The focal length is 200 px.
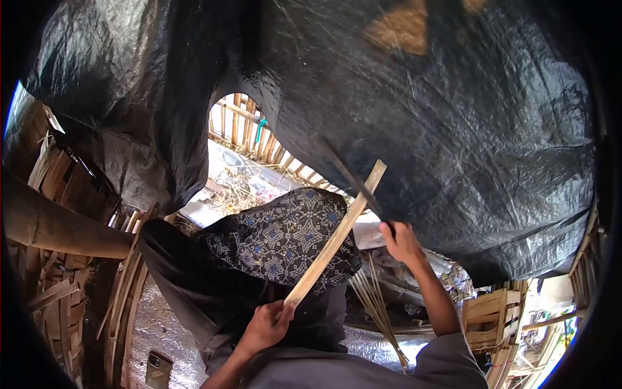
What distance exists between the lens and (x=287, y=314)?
297mm

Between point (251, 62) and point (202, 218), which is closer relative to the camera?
point (251, 62)

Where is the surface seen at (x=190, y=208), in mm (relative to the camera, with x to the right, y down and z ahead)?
(-658, 122, 982)

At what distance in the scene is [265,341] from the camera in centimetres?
24.2

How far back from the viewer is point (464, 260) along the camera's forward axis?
2.947 ft

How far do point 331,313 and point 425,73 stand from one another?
582 millimetres

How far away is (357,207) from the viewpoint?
393 millimetres

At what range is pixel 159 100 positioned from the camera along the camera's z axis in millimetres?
289

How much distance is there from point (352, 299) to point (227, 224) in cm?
97.4

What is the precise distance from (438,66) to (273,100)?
0.50 meters

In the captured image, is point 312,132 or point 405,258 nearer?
point 405,258

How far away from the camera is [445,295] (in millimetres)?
296

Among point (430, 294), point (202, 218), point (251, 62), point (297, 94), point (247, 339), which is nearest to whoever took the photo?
point (247, 339)

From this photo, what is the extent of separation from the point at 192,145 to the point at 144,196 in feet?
1.57

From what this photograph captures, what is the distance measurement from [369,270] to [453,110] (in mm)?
1039

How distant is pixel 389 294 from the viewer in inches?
45.48

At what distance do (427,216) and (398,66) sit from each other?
607 millimetres

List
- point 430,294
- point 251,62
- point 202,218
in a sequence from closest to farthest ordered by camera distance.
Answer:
point 430,294 < point 251,62 < point 202,218

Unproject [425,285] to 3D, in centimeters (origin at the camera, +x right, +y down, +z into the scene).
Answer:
(24.8, 20.6, 32.5)

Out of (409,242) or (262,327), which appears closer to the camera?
(262,327)

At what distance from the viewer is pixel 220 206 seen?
1.09m

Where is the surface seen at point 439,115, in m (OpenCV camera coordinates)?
(0.350, -0.188, 0.415)

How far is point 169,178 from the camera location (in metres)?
0.51
